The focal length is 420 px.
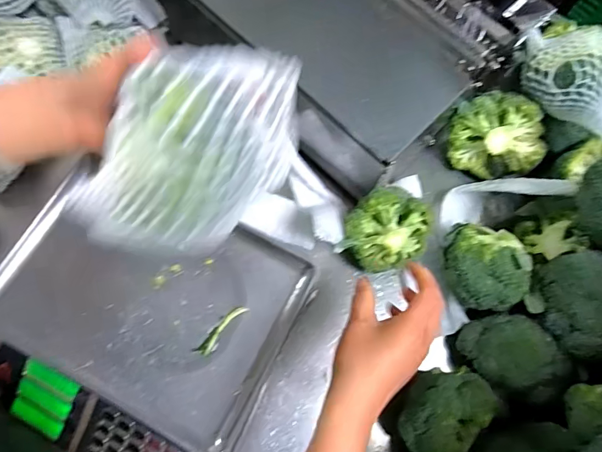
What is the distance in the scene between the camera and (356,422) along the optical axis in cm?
33.0

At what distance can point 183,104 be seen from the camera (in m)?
0.248

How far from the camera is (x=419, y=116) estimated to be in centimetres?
50.8

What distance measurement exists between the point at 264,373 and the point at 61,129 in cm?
32.1

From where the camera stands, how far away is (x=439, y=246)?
2.020 feet

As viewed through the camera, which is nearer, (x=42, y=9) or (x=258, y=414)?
(x=258, y=414)

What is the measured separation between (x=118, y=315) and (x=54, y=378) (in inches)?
4.23

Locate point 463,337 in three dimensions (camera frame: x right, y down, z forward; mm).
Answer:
(217, 149, 564)

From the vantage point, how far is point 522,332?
20.39 inches

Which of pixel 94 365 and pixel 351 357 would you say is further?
pixel 94 365

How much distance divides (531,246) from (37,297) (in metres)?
0.639

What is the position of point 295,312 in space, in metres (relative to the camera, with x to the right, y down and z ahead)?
(-0.007, 0.101, 0.494)

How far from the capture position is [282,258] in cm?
51.5

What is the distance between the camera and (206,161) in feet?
0.833

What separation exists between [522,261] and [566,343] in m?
0.106

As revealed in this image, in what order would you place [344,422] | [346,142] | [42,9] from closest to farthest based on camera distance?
[344,422], [346,142], [42,9]

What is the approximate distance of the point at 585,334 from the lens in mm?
480

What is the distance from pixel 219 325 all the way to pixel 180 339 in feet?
0.154

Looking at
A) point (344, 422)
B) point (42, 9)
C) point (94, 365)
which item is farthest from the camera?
point (42, 9)

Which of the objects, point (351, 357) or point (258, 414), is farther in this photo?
point (258, 414)

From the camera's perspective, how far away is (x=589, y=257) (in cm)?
48.9

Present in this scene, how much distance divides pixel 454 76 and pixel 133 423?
1.849 ft

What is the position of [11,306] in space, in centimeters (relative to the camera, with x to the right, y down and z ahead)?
(-32.9, 9.0, 47.4)
